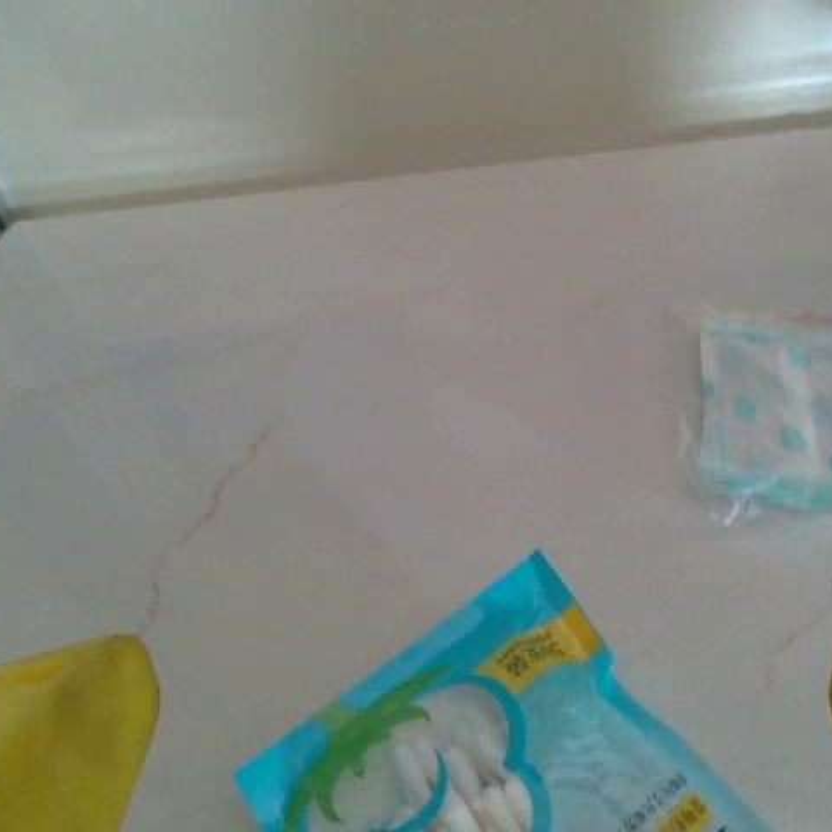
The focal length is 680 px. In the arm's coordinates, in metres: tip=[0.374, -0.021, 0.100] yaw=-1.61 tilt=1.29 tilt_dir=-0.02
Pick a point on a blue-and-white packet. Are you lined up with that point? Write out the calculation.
Blue-and-white packet: pixel (496, 727)
Going straight down, the gripper lands: below the picture
Offset right in the picture ≈ -0.004 m
Offset up in the picture ≈ 0.024 m
Picture right, in the arm's axes = (cos(yaw), sin(yaw)) = (cos(-1.61), sin(-1.61)) = (-0.039, -0.999)
Picture up, in the arm's axes = (-sin(yaw), cos(yaw)) = (0.999, -0.039)
Move = offset right * picture right + offset up * picture up = -0.004 * (-0.039, -0.999) + 0.024 * (0.999, -0.039) = (0.024, 0.003) m
Goal = tip + move = (0.374, -0.021) + (0.024, 0.003) = (0.398, -0.018) m
Length of the move = sqrt(0.024^2 + 0.003^2) = 0.024 m
Lined up (within 0.02 m)? 0.024 >= 0.02, so no
